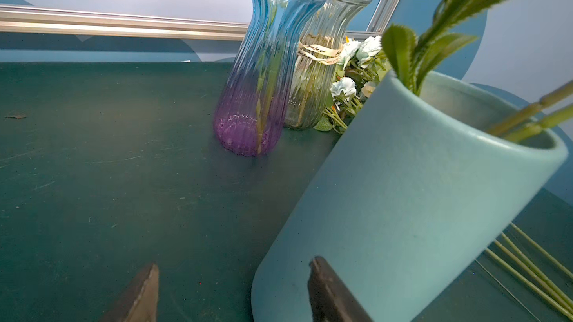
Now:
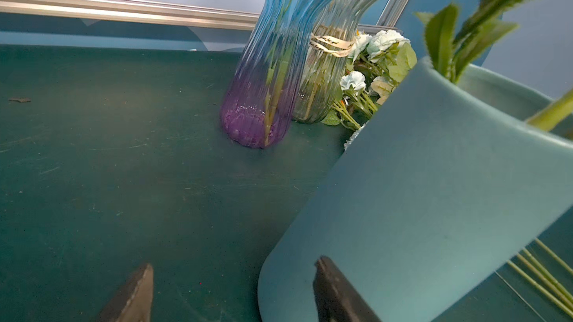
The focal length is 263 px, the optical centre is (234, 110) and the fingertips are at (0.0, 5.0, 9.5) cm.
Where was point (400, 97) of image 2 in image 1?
[370, 107]
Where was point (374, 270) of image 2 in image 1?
[357, 269]
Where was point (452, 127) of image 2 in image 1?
[414, 135]
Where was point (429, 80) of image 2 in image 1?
[393, 91]
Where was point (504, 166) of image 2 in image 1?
[460, 169]
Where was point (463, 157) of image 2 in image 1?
[424, 161]
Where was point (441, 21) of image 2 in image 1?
[392, 39]
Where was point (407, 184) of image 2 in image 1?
[378, 188]
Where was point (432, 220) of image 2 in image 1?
[402, 221]
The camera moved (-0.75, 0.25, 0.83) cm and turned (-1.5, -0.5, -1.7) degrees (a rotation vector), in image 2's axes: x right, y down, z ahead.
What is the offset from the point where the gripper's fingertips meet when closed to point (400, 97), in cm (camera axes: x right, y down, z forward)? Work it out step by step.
In image 1: (370, 107)
Lens distortion: small
Without the rotation = (370, 107) rotated by (1.5, 0.5, 1.7) degrees = (373, 104)
Shift in x = 373 - 400 = -27 px
Pixels from centre = 373 - 234 = 139 px
Depth = (focal length · move right - pixels from centre · move ahead) / shift = (263 · (-0.75) - 139 · 0.83) / (-27) = (-197.25 - 115.37) / (-27) = -312.62 / (-27) = 11.6 cm
Right of the camera = (x - centre x) · depth / focal length = (400 - 234) · 11.6 / 263 = 7.3 cm
Down from the camera = (y - centre y) · depth / focal length = (97 - 110) · 11.6 / 263 = -0.6 cm
From the fingertips = (right, down, depth) - fingertips = (7.3, -0.6, 11.6) - (0.0, 5.0, 9.5) = (7.3, -5.6, 2.1) cm
Between the fingers? no
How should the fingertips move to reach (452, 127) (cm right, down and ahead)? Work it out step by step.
In image 1: (414, 135)
Lens distortion: small
Without the rotation = (414, 135) rotated by (1.5, 0.5, 1.7) degrees = (416, 134)
Shift in x = 416 - 452 = -36 px
Pixels from centre = 416 - 234 = 182 px
Depth = (focal length · move right - pixels from centre · move ahead) / shift = (263 · (-0.75) - 182 · 0.83) / (-36) = (-197.25 - 151.06) / (-36) = -348.31 / (-36) = 9.7 cm
Right of the camera = (x - centre x) · depth / focal length = (452 - 234) · 9.7 / 263 = 8.0 cm
Down from the camera = (y - centre y) · depth / focal length = (127 - 110) · 9.7 / 263 = 0.6 cm
From the fingertips = (right, down, depth) - fingertips = (8.0, 0.6, 9.7) - (0.0, 5.0, 9.5) = (8.0, -4.4, 0.2) cm
Between the fingers? no
